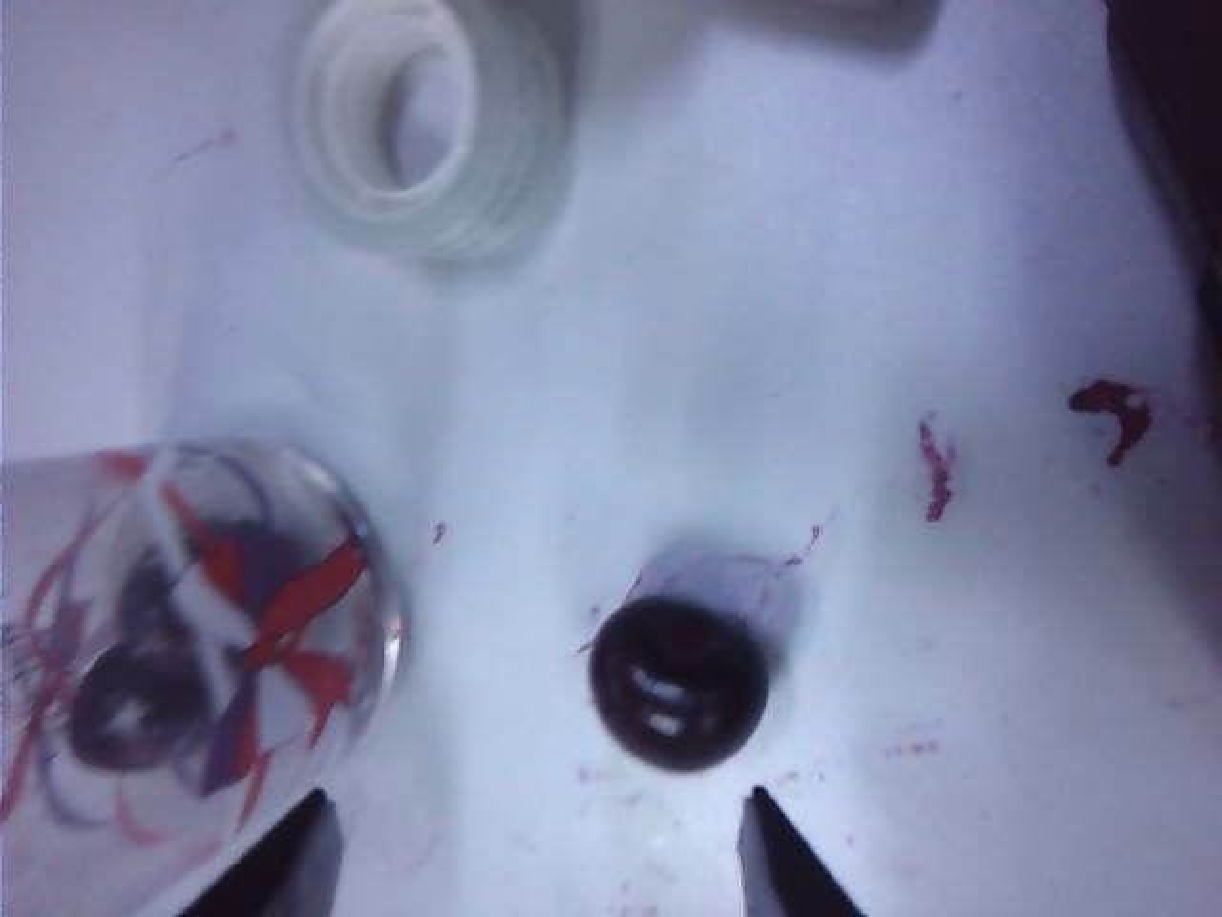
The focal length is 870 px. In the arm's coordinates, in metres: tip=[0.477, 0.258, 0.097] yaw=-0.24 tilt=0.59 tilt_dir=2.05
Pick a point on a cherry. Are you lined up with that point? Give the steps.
Cherry: pixel (676, 681)
Spot straight below the gripper: (666, 678)
Offset right in the image: about 0.001 m
Offset up in the image: about -0.001 m
Image right, in the arm's axes = (cos(yaw), sin(yaw)) = (cos(-0.24), sin(-0.24)) = (0.971, -0.238)
Image up, in the arm's axes = (-sin(yaw), cos(yaw)) = (0.238, 0.971)
Move = offset right * image right + offset up * image up = 0.001 * (0.971, -0.238) + (-0.001) * (0.238, 0.971) = (0.001, -0.001) m
Target = tip + move = (0.477, 0.258) + (0.001, -0.001) = (0.478, 0.257) m
Distance to move = sqrt(0.001^2 + (-0.001)^2) = 0.001 m
Lined up (within 0.02 m)? 0.001 < 0.02, so yes
